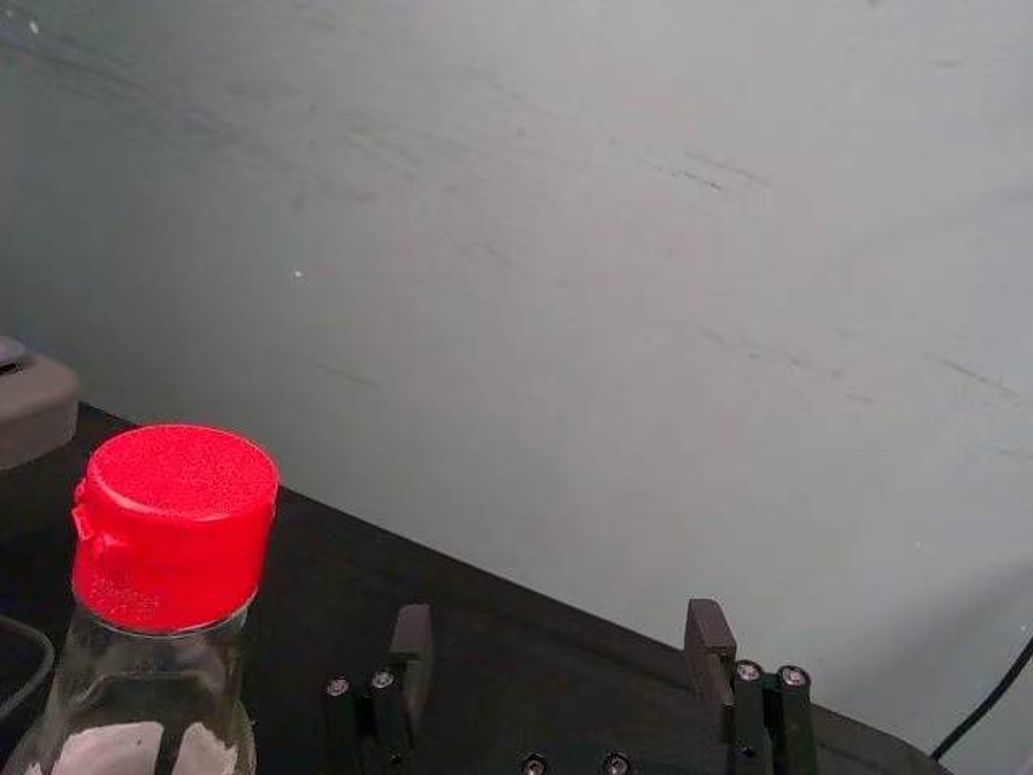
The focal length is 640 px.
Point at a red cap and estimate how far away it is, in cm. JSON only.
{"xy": [173, 499], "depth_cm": 9.7}
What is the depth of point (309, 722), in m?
0.260
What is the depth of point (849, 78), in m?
0.530
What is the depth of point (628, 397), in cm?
65.2
